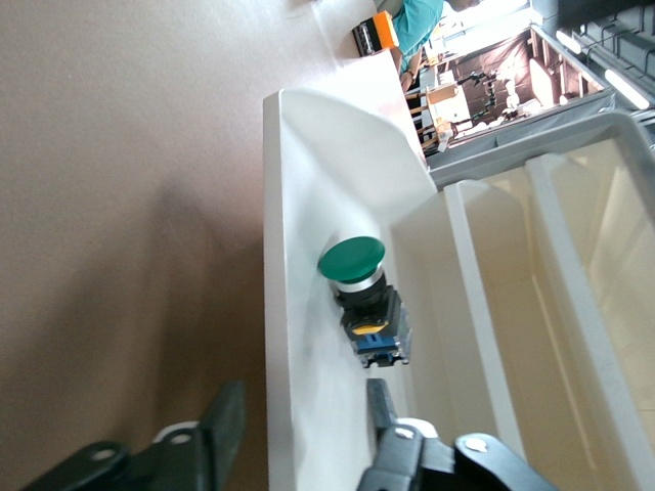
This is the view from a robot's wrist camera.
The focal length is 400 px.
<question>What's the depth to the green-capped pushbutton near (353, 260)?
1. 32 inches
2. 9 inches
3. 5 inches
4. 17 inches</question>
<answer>2.</answer>
